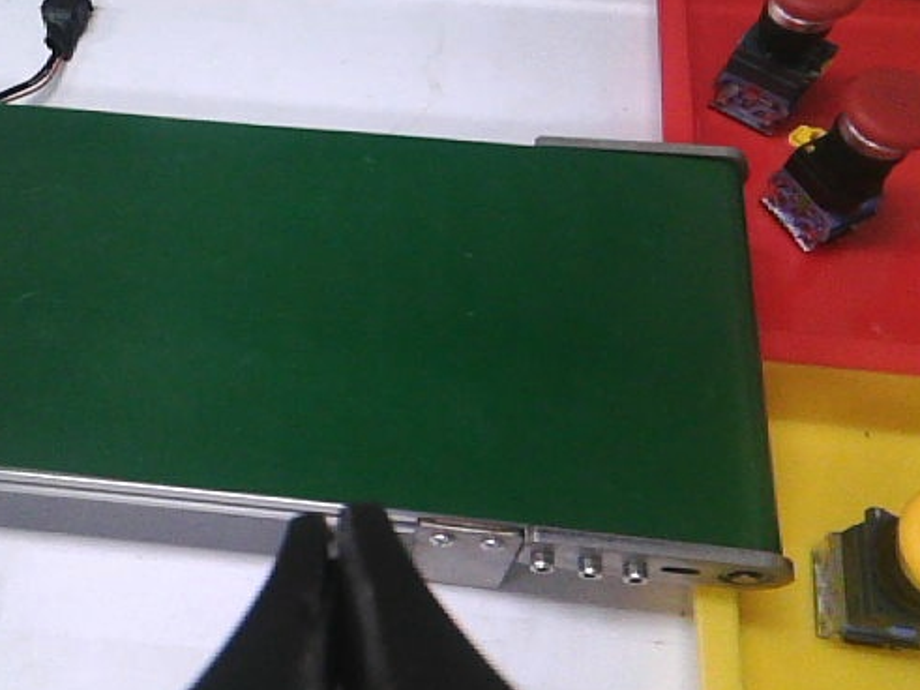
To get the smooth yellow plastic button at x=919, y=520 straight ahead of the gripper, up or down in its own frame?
down
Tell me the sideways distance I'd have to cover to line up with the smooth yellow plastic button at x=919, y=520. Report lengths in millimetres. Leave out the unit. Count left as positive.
-170
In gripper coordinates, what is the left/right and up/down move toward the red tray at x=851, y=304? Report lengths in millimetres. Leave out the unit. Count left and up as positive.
-215, -57
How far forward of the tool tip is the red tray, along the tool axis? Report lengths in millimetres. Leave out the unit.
277
